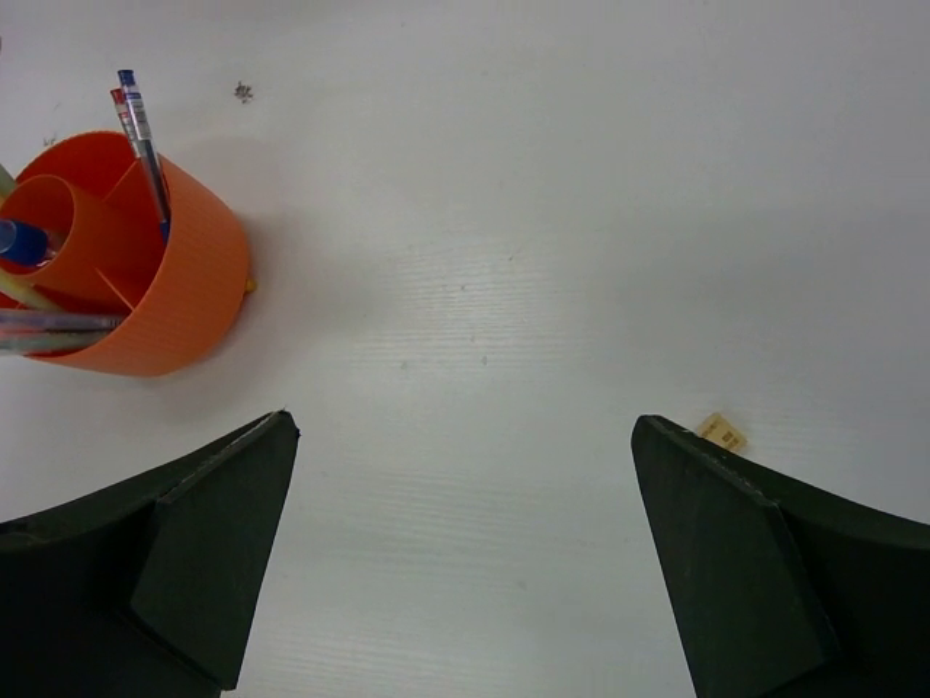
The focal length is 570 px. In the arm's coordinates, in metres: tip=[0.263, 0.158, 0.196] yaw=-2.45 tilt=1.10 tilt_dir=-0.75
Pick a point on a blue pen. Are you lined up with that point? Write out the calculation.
Blue pen: at (134, 98)
Where the gripper would land if lowered straight down: (551, 456)
Gap right in the image ~ -0.210 m
Gap up in the image ~ 0.196 m
Image right, in the arm's axes = (cos(yaw), sin(yaw)) = (cos(-2.45), sin(-2.45)) = (-0.770, -0.638)
Image up, in the arm's axes = (-sin(yaw), cos(yaw)) = (0.638, -0.770)
Move = gap right * image right + gap up * image up = -0.210 * (-0.770, -0.638) + 0.196 * (0.638, -0.770) = (0.287, -0.017) m
New position = tip + move = (0.263, 0.158) + (0.287, -0.017) = (0.550, 0.141) m
Distance to move = sqrt(0.287**2 + (-0.017)**2) = 0.288 m
Lined up (within 0.02 m)? 0.288 >= 0.02, so no
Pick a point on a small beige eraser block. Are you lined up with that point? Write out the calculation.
Small beige eraser block: at (712, 425)
Where the gripper would land if lowered straight down: (551, 456)
Gap right in the image ~ 0.087 m
Gap up in the image ~ 0.015 m
Image right, in the arm's axes = (cos(yaw), sin(yaw)) = (cos(-2.45), sin(-2.45)) = (-0.770, -0.638)
Image up, in the arm's axes = (-sin(yaw), cos(yaw)) = (0.638, -0.770)
Move = gap right * image right + gap up * image up = 0.087 * (-0.770, -0.638) + 0.015 * (0.638, -0.770) = (-0.057, -0.067) m
New position = tip + move = (0.263, 0.158) + (-0.057, -0.067) = (0.206, 0.091) m
Distance to move = sqrt((-0.057)**2 + (-0.067)**2) = 0.088 m
Lined up (within 0.02 m)? 0.088 >= 0.02, so no
